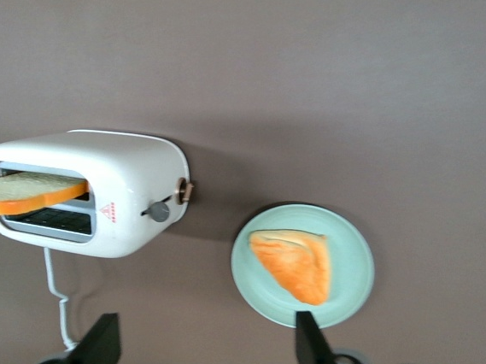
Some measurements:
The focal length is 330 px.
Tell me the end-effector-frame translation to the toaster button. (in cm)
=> left: 7.3, up: 1.0 and forward: 22.1
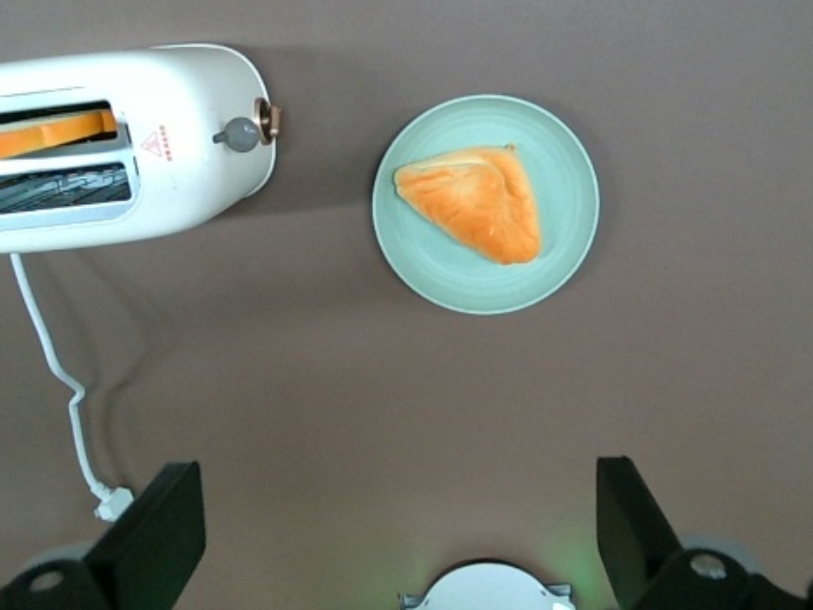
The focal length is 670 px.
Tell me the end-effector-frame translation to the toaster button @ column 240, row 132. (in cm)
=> left: 13.4, up: 7.6 and forward: 31.3
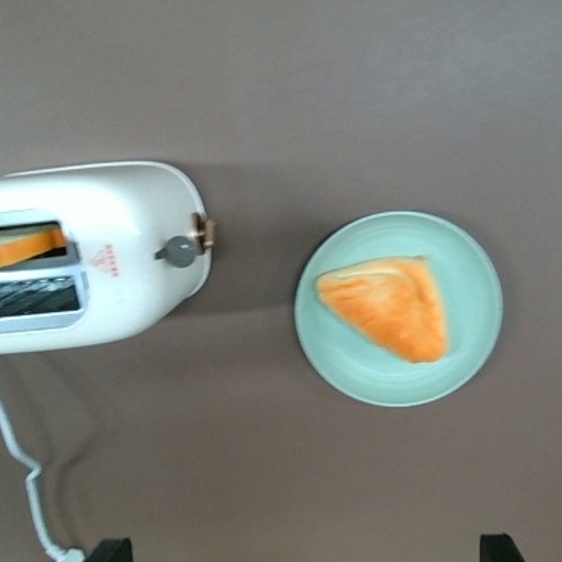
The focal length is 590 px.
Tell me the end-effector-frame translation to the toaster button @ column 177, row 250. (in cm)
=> left: 12.1, up: 7.5 and forward: 29.7
